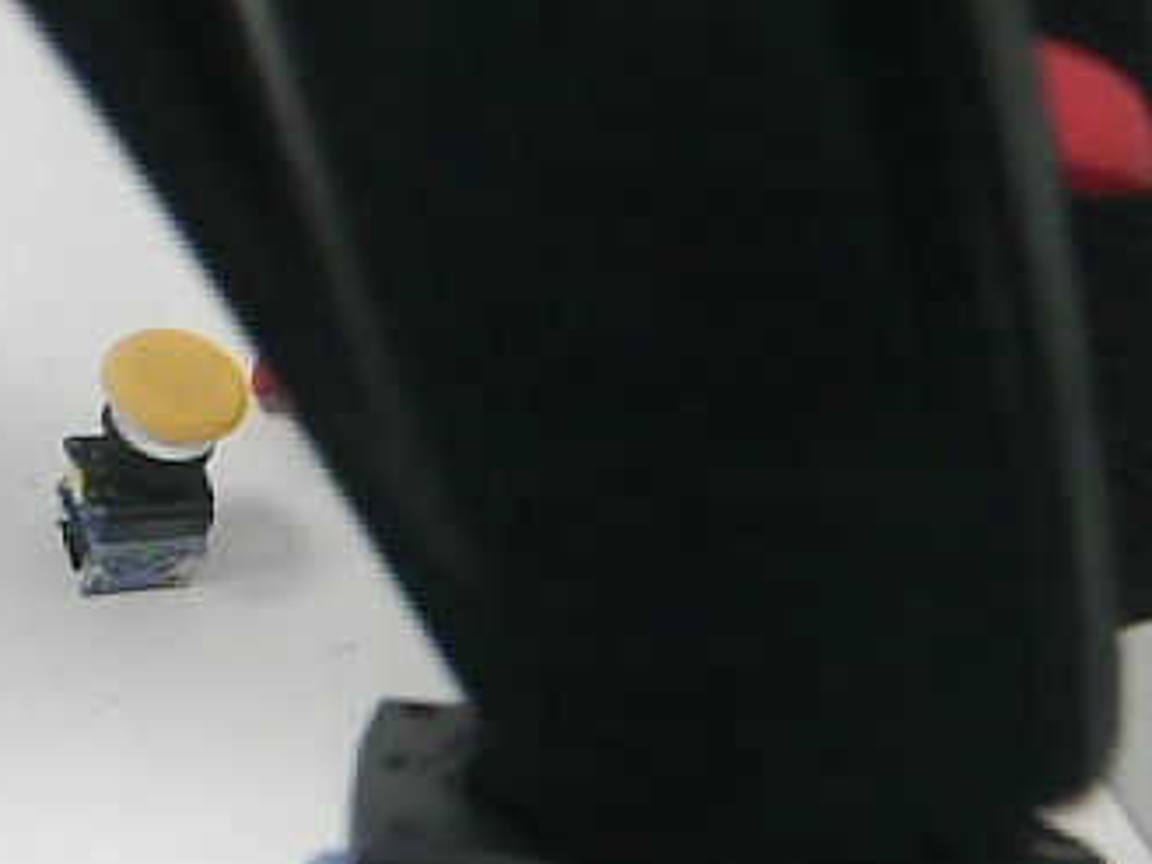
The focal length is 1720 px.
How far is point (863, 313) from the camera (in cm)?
6.6
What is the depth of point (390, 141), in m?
0.063
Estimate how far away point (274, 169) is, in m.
0.064
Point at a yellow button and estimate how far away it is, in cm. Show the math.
Pixel: (169, 379)
Opposite edges: (103, 388), (246, 388)
Apparent span = 246 − 103 = 143 px
Real span ≈ 3.7 cm
Depth = focal length × real span / apparent span = 1720 × 3.7 / 143 = 44.5 cm
